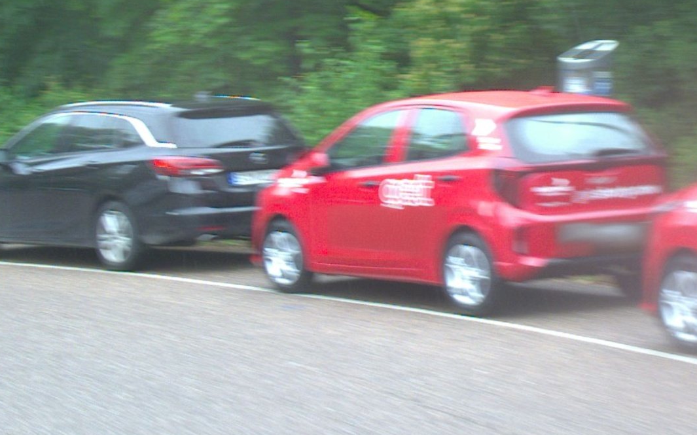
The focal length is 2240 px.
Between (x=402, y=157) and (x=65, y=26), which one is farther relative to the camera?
(x=65, y=26)

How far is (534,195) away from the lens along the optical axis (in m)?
14.7

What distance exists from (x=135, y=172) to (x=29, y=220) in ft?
6.69

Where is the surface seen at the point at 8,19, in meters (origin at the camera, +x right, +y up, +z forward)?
(-5.16, 2.99, 34.04)

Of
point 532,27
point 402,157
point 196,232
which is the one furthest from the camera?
point 532,27

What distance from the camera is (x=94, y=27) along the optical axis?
32347 millimetres

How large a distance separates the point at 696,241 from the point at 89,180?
28.0ft

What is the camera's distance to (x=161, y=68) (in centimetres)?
3006

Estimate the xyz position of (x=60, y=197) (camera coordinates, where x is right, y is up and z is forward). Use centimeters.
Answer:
(-261, 19, 2036)

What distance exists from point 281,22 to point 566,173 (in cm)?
1123

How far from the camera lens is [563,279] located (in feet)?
48.3

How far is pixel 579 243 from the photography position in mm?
14763

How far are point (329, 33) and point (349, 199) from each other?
9155mm

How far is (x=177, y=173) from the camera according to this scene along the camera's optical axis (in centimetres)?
1891

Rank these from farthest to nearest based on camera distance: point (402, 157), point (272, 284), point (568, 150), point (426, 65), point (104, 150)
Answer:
point (426, 65) → point (104, 150) → point (272, 284) → point (402, 157) → point (568, 150)

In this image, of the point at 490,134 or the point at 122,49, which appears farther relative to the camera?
the point at 122,49

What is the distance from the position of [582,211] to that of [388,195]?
64.9 inches

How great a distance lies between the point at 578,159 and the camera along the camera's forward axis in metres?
14.8

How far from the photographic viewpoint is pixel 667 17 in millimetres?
21089

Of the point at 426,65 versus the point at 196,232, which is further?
the point at 426,65

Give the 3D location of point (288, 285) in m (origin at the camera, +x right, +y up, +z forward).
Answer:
(-0.46, -0.52, 17.36)

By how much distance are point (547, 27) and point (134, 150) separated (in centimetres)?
513

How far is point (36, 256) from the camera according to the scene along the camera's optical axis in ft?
70.1
